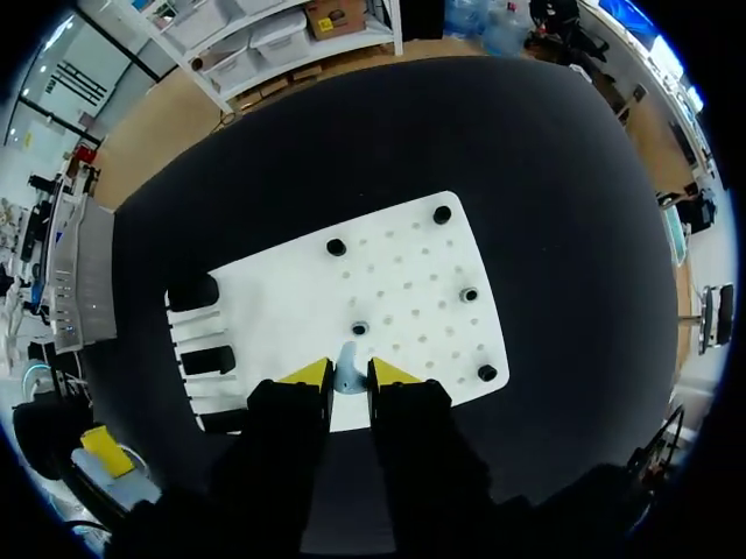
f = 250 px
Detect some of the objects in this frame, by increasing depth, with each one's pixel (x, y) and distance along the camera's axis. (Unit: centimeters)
white pegboard: [408, 283], 17.2 cm
brown cardboard box: [312, 70], 107.9 cm
brown cardboard box: [271, 87], 111.6 cm
brown cardboard box: [251, 98], 114.0 cm

